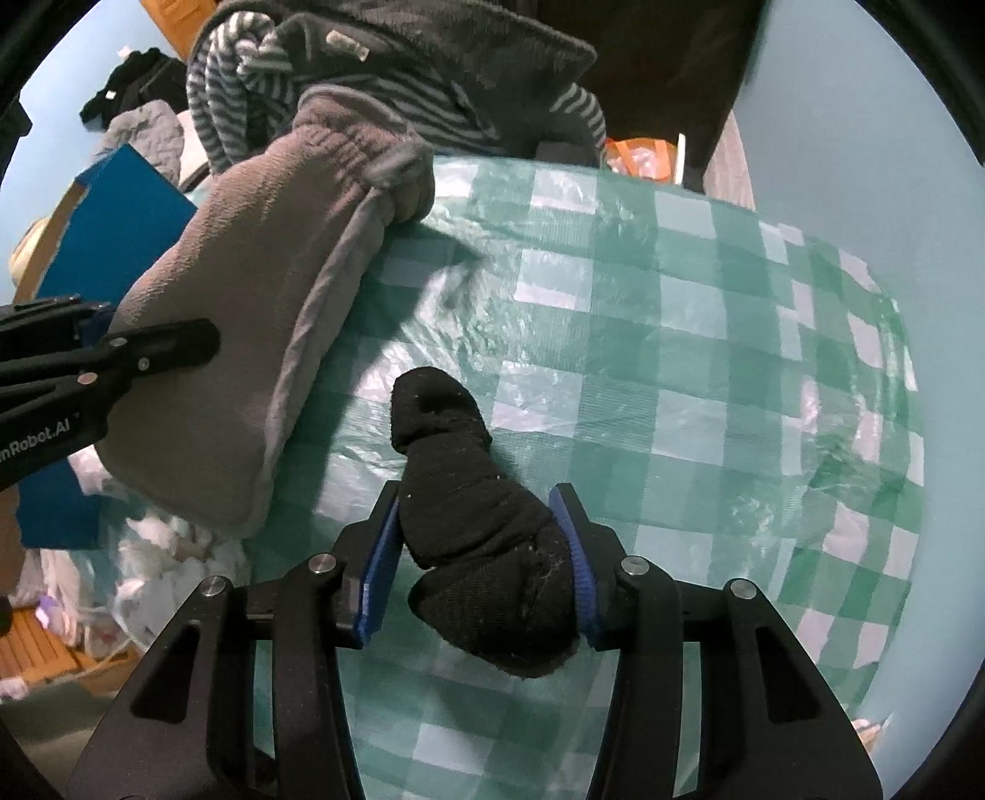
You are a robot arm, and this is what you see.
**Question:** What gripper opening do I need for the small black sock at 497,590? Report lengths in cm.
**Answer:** 3.9 cm

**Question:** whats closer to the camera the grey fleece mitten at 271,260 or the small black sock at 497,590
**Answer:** the small black sock

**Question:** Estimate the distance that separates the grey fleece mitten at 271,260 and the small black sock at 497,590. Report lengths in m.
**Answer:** 0.148 m

